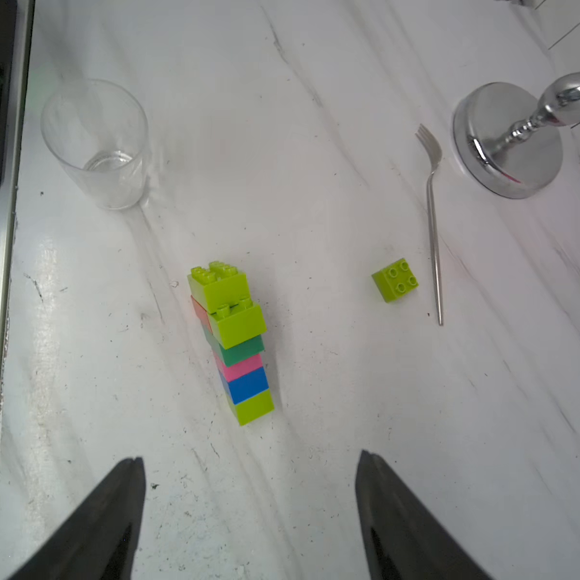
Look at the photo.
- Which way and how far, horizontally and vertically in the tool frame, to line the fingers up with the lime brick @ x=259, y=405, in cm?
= right by 0.7, down by 11.0
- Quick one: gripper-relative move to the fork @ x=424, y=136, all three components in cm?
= right by 21.1, up by 6.9, forward by 37.4
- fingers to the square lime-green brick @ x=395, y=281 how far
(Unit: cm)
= 28.6
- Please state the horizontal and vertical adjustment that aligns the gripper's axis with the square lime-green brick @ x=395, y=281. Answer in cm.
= right by 14.7, down by 5.2
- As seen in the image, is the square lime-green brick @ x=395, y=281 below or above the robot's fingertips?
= above
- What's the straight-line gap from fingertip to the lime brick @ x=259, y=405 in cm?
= 17.6
